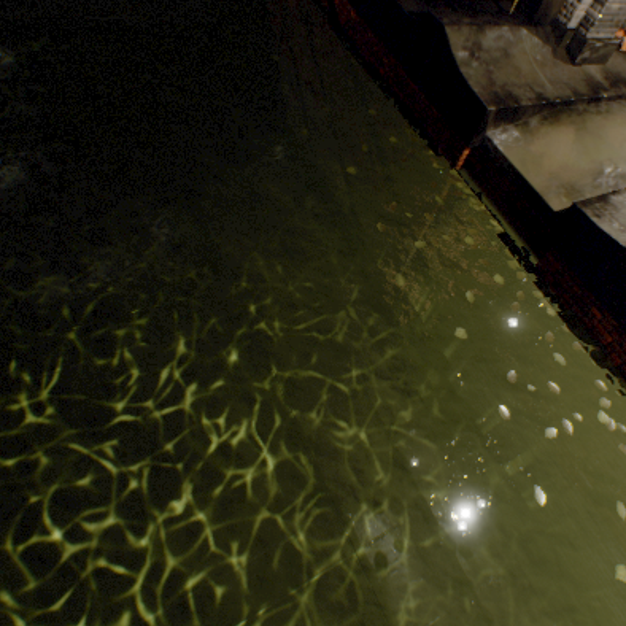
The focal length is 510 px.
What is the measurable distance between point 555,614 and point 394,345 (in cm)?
452

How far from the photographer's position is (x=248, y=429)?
8709mm

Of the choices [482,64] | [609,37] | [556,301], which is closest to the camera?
[556,301]

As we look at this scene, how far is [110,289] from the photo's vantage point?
961 centimetres

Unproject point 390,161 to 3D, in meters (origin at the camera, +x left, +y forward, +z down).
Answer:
(-1.33, 8.25, -2.59)

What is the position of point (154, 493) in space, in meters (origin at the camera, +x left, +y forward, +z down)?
(2.17, 8.13, 2.51)

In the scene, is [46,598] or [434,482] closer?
[46,598]

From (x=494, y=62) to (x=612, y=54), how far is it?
2.76m

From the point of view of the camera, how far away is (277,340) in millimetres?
9394

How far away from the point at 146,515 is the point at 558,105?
818 cm

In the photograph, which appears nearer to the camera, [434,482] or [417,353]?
[434,482]

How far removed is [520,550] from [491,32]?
24.6 ft

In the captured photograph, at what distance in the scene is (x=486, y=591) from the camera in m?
7.49

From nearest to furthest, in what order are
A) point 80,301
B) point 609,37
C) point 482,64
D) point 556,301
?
1. point 556,301
2. point 482,64
3. point 609,37
4. point 80,301

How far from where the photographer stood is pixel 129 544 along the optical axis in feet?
25.5

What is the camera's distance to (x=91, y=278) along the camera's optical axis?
9.76 metres

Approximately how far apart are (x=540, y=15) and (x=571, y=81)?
1.09 meters

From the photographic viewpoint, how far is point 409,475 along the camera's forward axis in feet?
27.1

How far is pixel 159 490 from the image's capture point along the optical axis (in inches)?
321

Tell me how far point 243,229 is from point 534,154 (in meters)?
6.17

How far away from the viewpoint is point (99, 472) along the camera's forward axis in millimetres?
8170

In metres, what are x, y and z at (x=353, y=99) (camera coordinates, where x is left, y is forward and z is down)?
(-0.75, 8.69, -3.85)

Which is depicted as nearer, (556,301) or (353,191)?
(556,301)
